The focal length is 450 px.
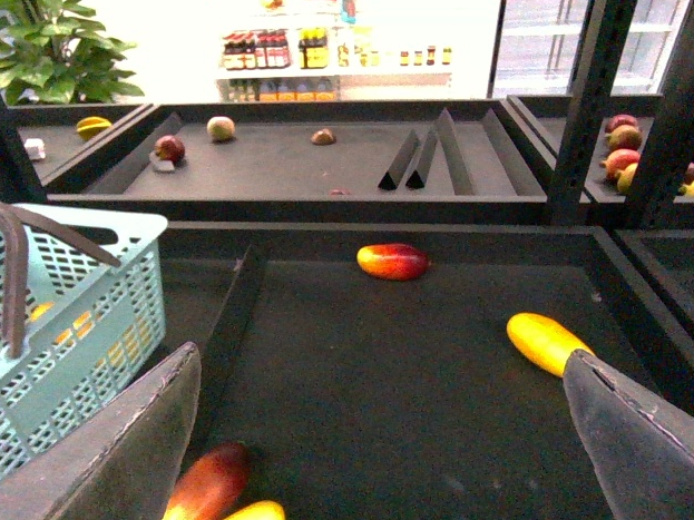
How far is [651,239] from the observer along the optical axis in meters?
0.79

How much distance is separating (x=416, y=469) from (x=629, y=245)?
55.5 cm

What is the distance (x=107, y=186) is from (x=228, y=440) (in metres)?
0.85

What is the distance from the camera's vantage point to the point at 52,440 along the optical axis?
0.45 metres

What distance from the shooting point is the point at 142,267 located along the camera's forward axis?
558mm

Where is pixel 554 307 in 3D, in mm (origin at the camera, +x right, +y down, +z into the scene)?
(342, 79, 729)

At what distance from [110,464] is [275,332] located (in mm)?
640

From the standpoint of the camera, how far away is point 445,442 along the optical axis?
533 mm

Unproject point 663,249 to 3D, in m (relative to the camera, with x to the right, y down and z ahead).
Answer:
(0.569, -0.018, 0.791)

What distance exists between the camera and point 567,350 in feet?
1.92

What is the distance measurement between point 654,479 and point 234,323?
25.60 inches

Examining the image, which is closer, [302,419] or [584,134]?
[302,419]

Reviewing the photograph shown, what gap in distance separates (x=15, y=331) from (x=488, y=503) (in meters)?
0.49

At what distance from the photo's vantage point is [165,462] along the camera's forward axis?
84mm

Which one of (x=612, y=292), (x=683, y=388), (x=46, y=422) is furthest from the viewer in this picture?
(x=612, y=292)

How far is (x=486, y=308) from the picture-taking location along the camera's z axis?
0.73 m

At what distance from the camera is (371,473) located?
1.648 ft

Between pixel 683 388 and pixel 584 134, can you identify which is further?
pixel 584 134

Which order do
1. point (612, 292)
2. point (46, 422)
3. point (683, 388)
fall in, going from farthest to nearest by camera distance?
point (612, 292) > point (683, 388) > point (46, 422)

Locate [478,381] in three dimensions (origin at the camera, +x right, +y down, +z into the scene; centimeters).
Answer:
(17.9, 16.6, 60.3)

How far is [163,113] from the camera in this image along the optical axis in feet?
5.13

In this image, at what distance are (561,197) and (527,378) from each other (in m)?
0.39
